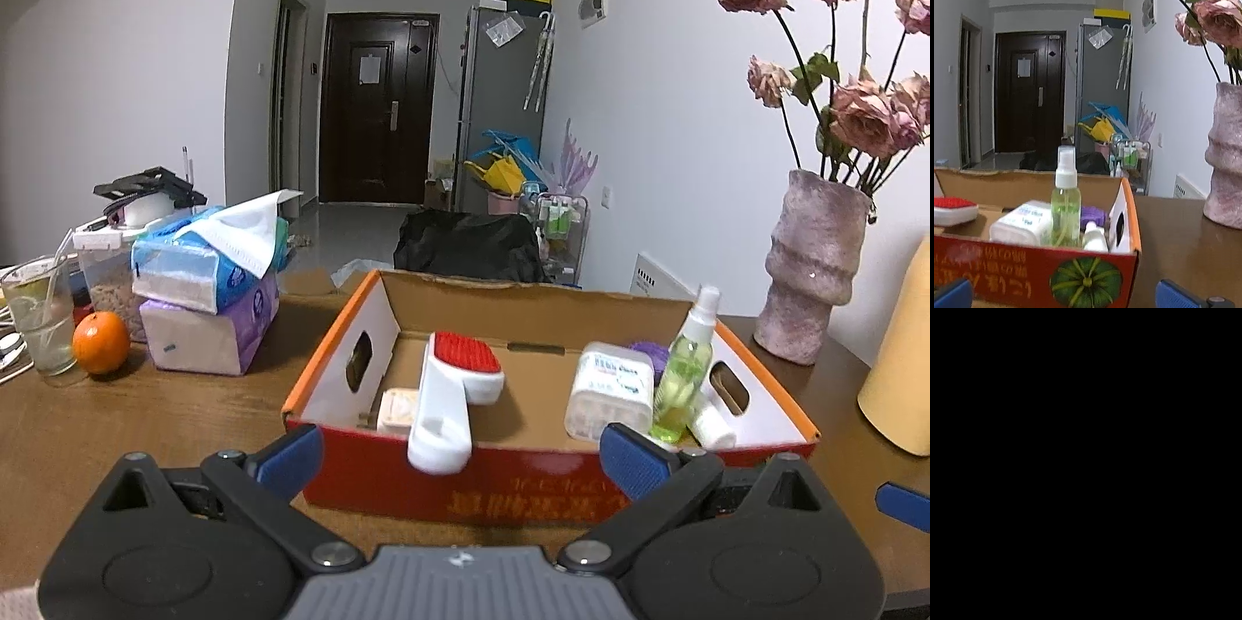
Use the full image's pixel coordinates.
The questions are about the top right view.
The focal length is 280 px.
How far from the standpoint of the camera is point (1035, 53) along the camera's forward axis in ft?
14.621

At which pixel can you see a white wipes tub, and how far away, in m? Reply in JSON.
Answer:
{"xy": [1023, 227], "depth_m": 0.291}

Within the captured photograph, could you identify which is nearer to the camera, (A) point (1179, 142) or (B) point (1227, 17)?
(B) point (1227, 17)

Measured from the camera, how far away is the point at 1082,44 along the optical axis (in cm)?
284.4

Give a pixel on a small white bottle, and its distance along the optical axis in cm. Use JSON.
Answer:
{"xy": [1095, 237], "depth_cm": 31.0}

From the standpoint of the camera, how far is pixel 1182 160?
1414 mm

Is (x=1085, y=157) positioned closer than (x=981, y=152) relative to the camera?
Yes

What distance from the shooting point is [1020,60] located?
4461 millimetres

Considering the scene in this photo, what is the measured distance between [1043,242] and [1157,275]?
134 millimetres

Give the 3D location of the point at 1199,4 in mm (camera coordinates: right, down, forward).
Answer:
(134, -187, 288)

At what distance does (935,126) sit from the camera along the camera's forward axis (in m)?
2.614

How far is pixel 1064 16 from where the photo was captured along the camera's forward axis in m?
4.333

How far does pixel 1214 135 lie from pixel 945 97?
3.053 m

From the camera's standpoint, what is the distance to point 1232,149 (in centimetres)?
41.2

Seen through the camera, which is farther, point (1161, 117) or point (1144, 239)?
point (1161, 117)

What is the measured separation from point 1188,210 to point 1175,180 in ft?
3.384

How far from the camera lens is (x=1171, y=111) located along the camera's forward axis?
5.327 ft

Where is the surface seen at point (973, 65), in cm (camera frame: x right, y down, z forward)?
(-161.1, -135.9, 376.1)

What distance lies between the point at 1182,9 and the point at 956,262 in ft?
5.352

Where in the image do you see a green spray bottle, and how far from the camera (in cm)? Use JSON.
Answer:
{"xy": [1065, 203], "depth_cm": 28.6}
